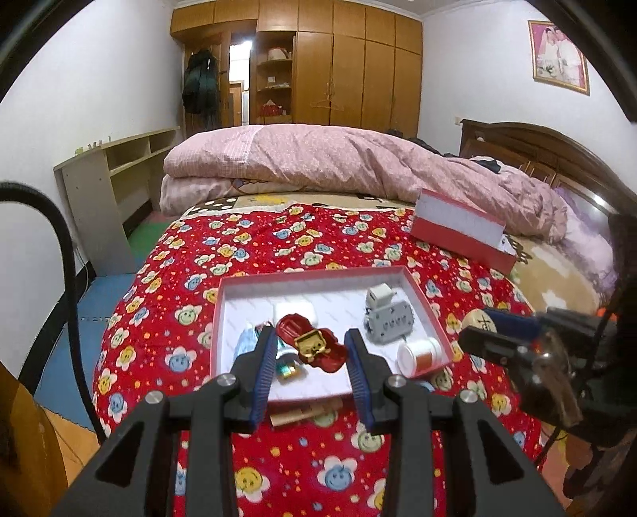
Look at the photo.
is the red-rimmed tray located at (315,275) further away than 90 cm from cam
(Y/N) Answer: N.
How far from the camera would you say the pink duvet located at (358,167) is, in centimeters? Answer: Around 75.2 cm.
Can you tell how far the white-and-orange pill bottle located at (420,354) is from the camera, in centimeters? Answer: Close to 23.9 cm.
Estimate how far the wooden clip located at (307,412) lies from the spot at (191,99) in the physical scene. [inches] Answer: Best guess: 123.1 in.
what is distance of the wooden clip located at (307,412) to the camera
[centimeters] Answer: Roughly 21.8 cm.
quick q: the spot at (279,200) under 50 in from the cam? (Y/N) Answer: Y.
